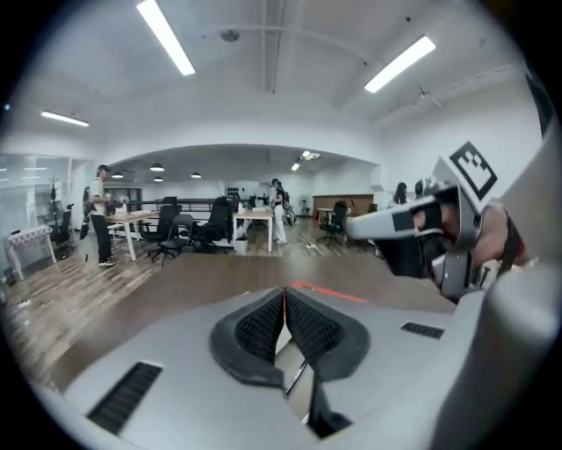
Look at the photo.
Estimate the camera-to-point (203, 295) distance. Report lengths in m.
About 0.37 m.
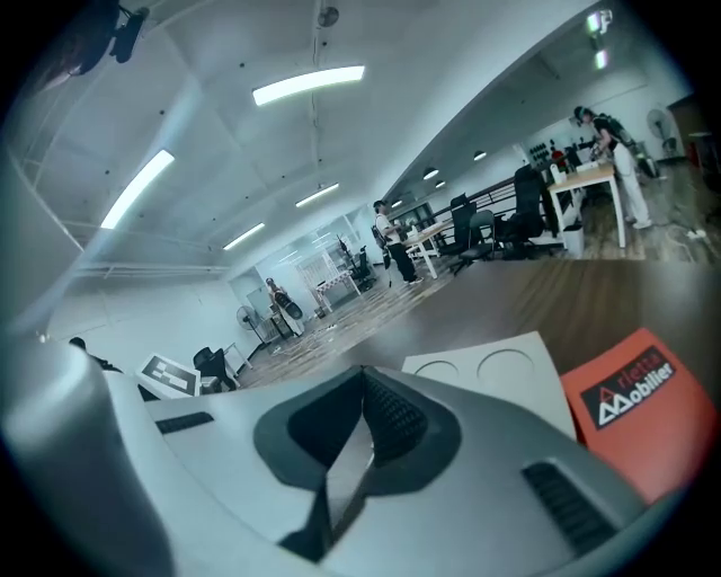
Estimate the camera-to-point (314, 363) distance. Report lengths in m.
About 2.25 m.
